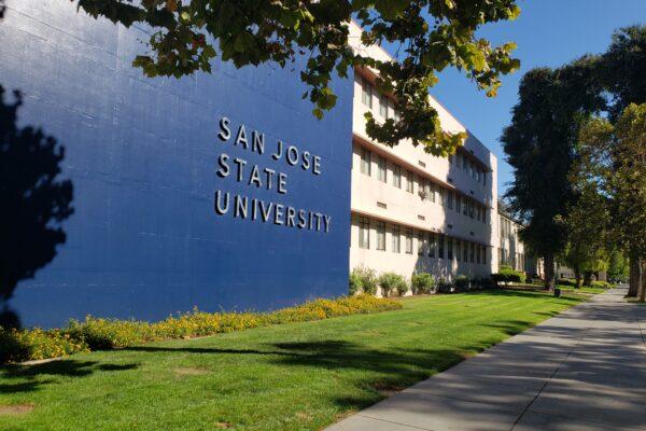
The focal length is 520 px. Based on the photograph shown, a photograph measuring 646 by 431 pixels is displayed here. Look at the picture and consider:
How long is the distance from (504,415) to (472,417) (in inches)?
16.9

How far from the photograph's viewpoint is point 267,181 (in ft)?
52.4

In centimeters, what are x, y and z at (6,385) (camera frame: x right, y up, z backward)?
(-393, -211, -653)

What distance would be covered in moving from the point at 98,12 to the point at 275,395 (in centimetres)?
482

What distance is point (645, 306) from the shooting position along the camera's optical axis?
2762 centimetres

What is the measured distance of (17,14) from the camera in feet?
31.6

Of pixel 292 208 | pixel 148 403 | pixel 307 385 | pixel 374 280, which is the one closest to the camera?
pixel 148 403

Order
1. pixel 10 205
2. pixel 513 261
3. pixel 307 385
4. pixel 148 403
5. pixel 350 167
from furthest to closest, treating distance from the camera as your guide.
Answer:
1. pixel 513 261
2. pixel 350 167
3. pixel 10 205
4. pixel 307 385
5. pixel 148 403

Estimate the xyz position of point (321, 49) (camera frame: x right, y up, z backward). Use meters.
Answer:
(-0.02, 2.40, -7.59)

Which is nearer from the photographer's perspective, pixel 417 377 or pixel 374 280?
pixel 417 377

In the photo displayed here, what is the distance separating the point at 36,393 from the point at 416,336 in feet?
26.7

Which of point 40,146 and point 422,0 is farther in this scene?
point 40,146

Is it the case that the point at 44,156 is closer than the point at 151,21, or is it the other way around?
the point at 151,21

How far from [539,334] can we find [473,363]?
225 inches

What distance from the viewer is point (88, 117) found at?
10.8 m

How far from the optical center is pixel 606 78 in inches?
1590

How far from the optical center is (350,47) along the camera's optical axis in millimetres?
7859

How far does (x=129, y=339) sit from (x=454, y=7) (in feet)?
26.7

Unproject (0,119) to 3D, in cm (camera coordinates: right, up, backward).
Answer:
(-571, 171, -929)

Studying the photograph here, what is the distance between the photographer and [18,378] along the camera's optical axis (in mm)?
6926

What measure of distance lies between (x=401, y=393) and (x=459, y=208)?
120 ft

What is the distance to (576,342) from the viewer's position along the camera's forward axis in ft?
41.1

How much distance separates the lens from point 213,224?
1388 centimetres
